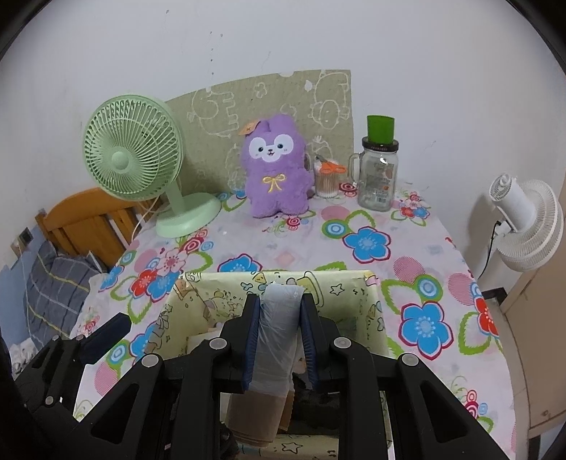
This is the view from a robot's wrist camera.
Operator: Would pixel <448, 163> be farther from the viewpoint than pixel <232, 283>?
(A) No (B) Yes
Robot: B
Operator: Would pixel <440, 183> be farther from the viewpoint than pixel <122, 372>?
(A) No (B) Yes
Robot: B
Operator: Would pixel <227, 206> be farther from the viewpoint than pixel <387, 325>?
(A) Yes (B) No
Robot: A
Operator: Tell me how far into the scene pixel <197, 62> sits, measured from the camera.
(A) 37.8 cm (B) 74.2 cm
Robot: A
Operator: Using depth, how far is pixel <440, 183> from pixel <122, 372>?
(A) 165.4 cm (B) 39.9 cm (C) 336.7 cm (D) 81.3 cm
Robot: D
